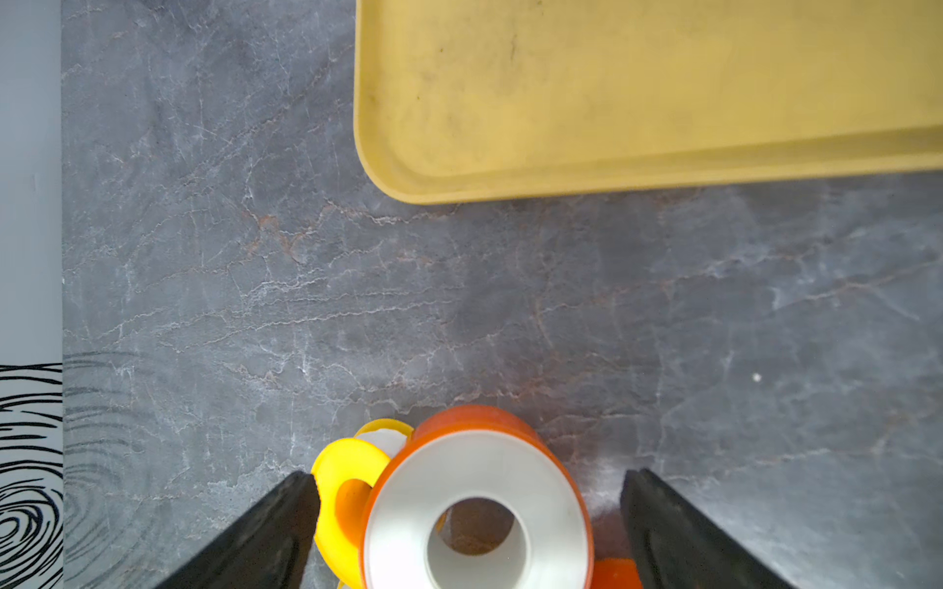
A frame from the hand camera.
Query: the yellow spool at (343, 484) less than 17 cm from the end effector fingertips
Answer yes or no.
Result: yes
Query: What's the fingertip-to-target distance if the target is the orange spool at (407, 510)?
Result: about 2.2 cm
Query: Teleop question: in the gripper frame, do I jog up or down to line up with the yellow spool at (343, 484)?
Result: down
